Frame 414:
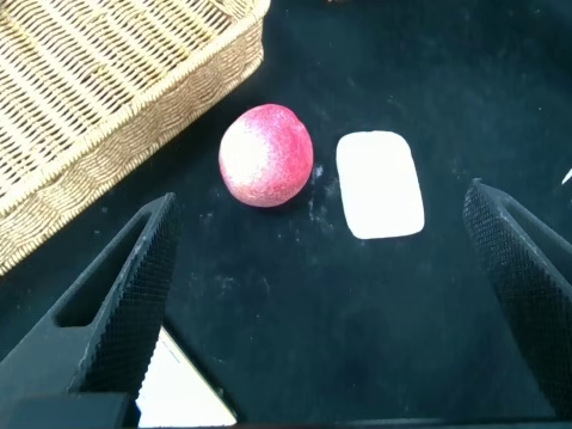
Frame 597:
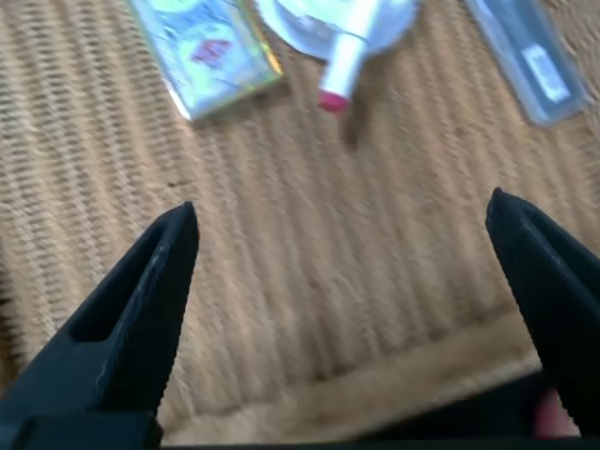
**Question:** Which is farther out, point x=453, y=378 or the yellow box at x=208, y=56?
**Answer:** the yellow box at x=208, y=56

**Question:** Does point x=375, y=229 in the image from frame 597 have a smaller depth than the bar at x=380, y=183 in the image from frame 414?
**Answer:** yep

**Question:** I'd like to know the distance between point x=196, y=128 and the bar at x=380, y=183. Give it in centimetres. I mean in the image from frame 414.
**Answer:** roughly 15.7 cm

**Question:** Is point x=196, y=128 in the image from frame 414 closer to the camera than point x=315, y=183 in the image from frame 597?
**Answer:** nope

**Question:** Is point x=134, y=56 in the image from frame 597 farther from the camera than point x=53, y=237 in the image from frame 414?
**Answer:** nope

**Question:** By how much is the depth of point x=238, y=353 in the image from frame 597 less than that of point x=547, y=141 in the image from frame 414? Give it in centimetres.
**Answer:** 11.7 cm

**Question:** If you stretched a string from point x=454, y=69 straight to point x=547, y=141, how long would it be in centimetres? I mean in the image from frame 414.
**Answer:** roughly 10.9 cm

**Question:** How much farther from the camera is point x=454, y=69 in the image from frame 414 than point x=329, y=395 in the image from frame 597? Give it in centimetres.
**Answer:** 14.6 cm

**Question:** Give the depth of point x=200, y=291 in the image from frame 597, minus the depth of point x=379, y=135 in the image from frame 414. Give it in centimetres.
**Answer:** -8.8 cm

